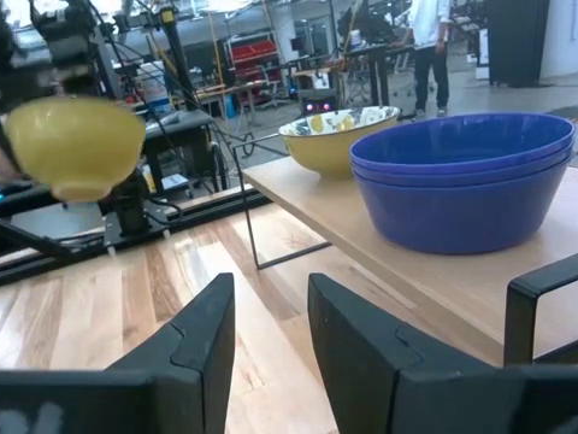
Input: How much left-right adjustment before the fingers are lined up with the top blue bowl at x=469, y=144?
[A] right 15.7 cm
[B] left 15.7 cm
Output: [A]
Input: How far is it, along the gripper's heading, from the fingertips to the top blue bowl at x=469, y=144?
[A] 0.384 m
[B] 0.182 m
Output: [B]
